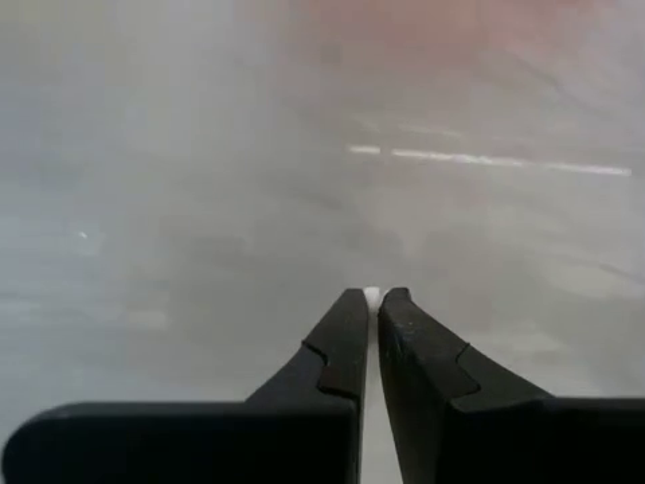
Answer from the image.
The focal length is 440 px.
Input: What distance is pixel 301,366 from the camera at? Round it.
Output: 3 inches
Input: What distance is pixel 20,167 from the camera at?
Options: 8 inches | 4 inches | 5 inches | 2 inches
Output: 5 inches
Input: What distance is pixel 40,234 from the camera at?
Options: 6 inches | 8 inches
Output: 6 inches
